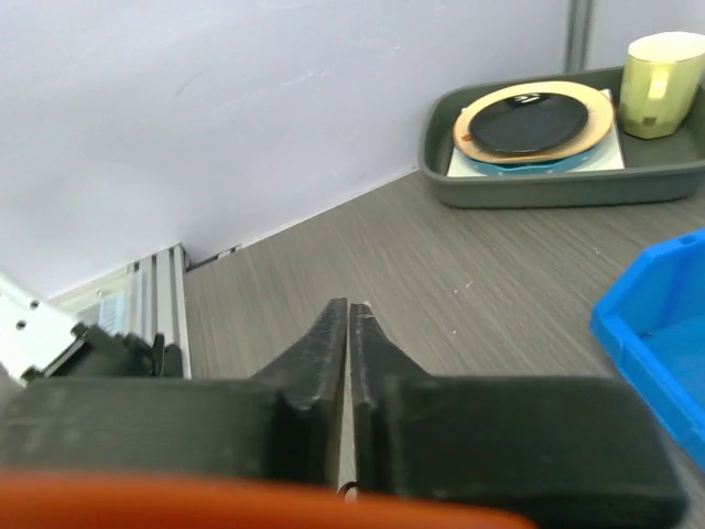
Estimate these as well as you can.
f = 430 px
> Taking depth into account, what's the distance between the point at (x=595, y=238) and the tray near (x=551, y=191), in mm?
73 millimeters
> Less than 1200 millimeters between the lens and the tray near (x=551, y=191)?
yes
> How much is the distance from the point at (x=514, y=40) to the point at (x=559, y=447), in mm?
771 millimeters
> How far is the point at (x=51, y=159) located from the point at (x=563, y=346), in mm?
648 millimeters
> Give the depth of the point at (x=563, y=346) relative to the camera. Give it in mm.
408 millimeters
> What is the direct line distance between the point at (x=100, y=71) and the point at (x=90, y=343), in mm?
349 millimeters
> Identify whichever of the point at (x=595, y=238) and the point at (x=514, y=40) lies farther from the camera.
the point at (x=514, y=40)
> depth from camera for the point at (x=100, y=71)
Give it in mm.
515 millimeters
